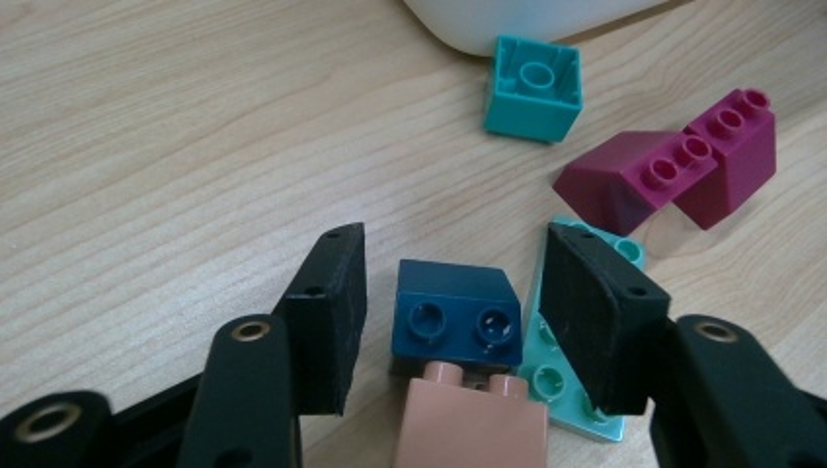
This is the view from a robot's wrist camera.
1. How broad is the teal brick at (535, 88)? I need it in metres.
0.034 m
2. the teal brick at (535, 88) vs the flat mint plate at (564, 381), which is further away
the teal brick
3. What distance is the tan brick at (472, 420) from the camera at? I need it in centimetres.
9.0 cm
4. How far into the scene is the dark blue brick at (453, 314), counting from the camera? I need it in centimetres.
10.5 cm
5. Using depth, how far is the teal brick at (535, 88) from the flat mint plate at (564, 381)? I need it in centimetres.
10.0 cm
